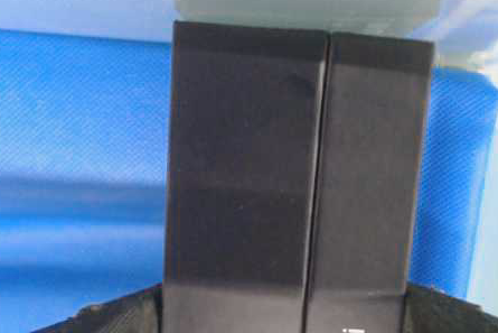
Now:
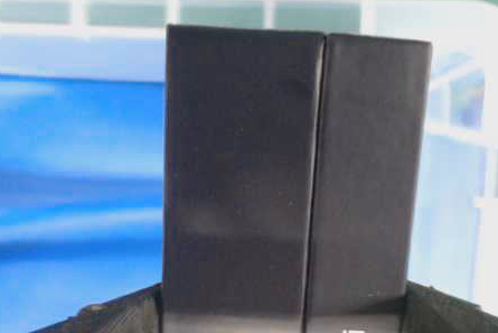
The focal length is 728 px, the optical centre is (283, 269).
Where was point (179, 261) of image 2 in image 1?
moved
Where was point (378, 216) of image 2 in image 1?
moved
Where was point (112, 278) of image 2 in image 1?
[26, 323]
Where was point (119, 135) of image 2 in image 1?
[32, 113]
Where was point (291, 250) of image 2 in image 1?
moved
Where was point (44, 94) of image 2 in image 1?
out of view
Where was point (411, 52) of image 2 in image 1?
moved
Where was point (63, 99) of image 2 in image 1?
out of view
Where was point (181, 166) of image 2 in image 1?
moved
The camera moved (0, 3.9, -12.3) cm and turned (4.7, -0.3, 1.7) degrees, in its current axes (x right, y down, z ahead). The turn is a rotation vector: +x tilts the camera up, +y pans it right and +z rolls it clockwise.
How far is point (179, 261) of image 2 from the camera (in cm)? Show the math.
Same point in image 1: it moved, so can't triangulate
Estimated depth ≈ 14.8 cm
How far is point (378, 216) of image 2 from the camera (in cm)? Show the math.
Same point in image 1: it moved, so can't triangulate
Estimated depth ≈ 14.4 cm
